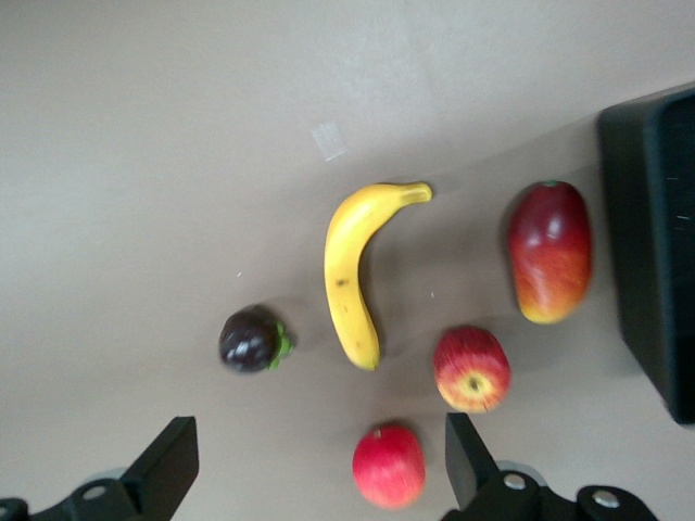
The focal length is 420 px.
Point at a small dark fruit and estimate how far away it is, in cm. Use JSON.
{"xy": [252, 340], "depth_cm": 39.1}
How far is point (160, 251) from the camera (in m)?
0.42
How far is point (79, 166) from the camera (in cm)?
40.3
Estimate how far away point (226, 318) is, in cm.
44.4
